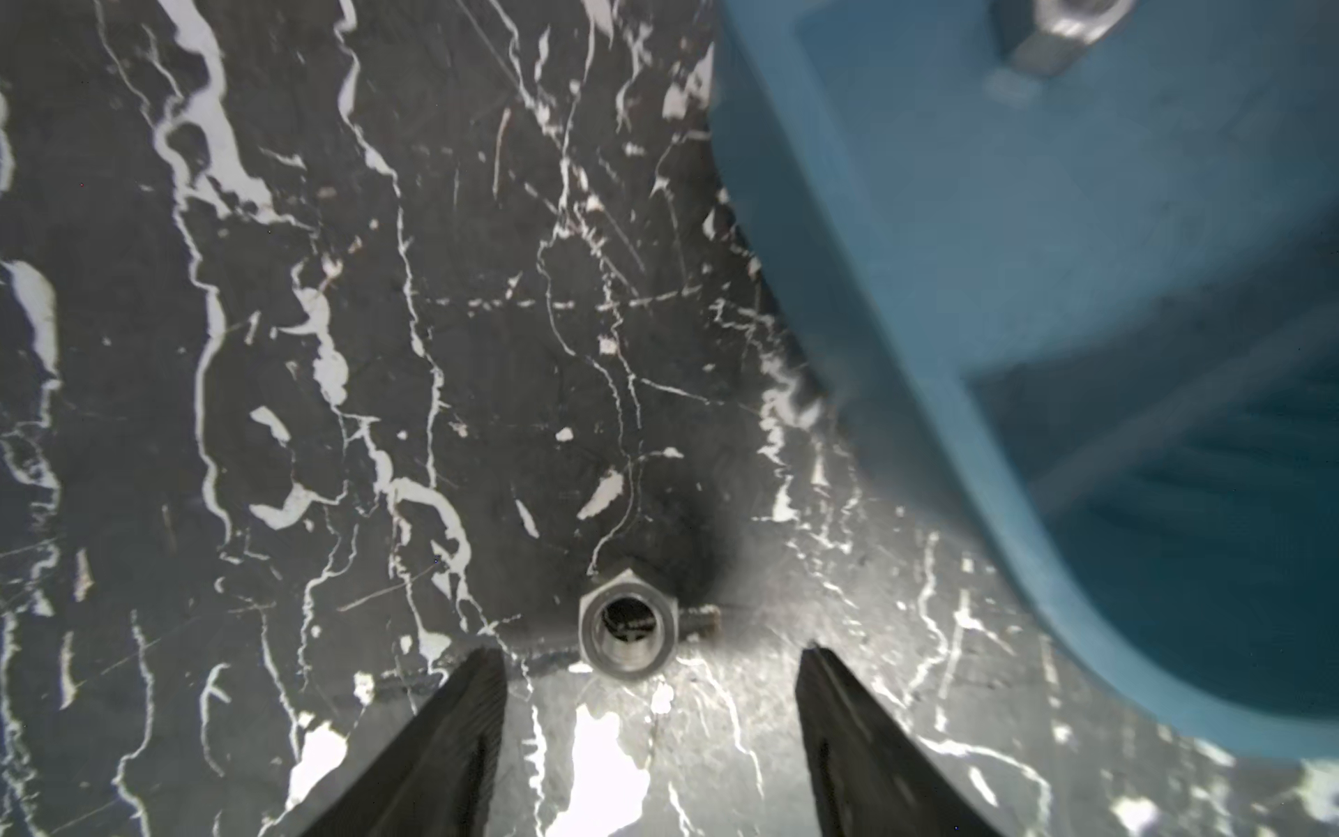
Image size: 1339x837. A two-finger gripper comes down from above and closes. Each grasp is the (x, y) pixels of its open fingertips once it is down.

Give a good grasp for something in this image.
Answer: [[540, 618], [718, 612]]

